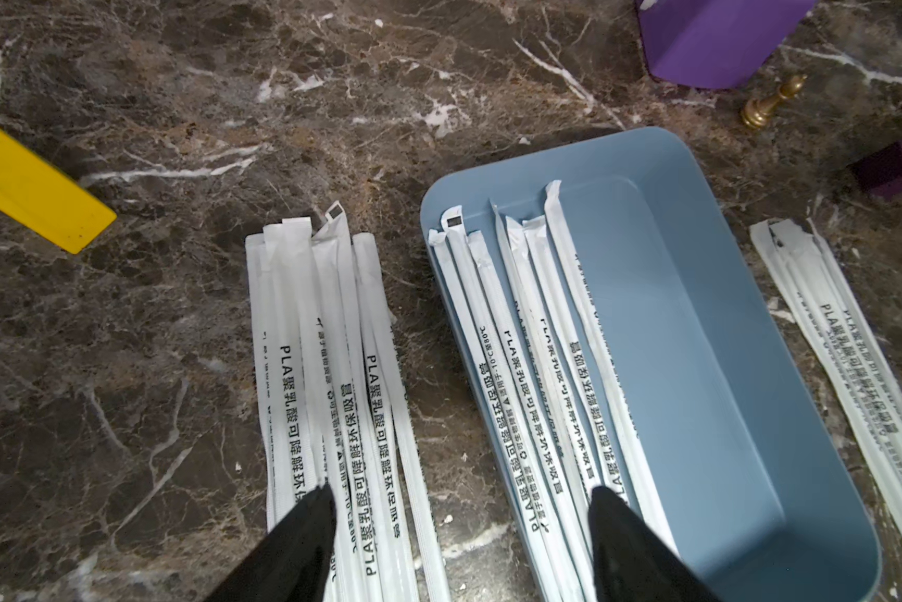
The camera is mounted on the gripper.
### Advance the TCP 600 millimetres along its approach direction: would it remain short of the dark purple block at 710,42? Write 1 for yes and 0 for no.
0

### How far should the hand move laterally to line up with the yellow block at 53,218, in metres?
Best guess: 0.210 metres left.

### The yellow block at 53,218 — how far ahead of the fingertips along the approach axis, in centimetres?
12.1 centimetres more.

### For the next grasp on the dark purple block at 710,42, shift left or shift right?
Easy: right.

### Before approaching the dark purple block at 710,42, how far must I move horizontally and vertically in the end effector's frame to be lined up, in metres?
Move 0.195 metres right and 0.134 metres up.

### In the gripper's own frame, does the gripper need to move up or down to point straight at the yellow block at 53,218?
Move the gripper up.

